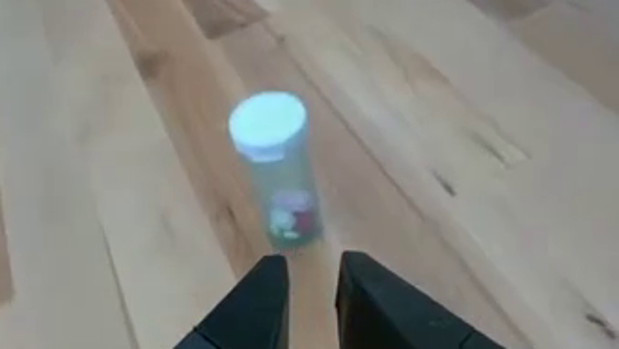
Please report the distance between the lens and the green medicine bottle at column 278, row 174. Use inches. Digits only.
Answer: 8.2
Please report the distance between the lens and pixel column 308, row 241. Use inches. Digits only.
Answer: 9.6
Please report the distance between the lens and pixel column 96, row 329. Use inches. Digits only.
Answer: 9.1
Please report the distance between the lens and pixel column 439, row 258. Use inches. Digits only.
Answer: 9.2
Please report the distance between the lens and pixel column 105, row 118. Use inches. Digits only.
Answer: 12.3
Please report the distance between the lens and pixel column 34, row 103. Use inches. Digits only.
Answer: 13.0
